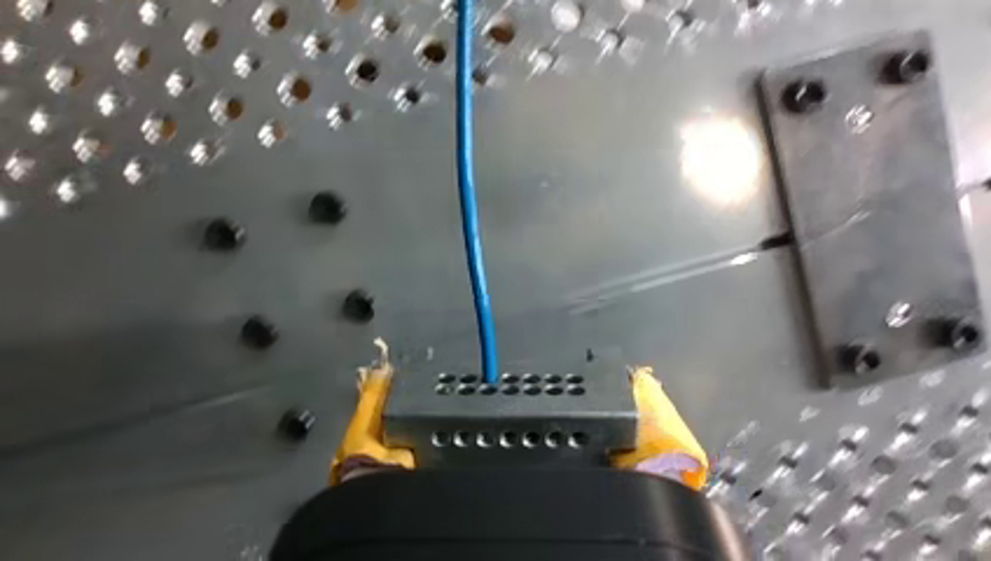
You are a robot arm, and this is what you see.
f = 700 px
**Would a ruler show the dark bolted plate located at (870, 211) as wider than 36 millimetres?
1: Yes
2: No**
1

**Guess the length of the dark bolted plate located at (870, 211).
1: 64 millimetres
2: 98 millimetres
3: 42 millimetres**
2

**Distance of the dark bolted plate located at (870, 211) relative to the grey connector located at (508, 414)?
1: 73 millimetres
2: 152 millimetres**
2

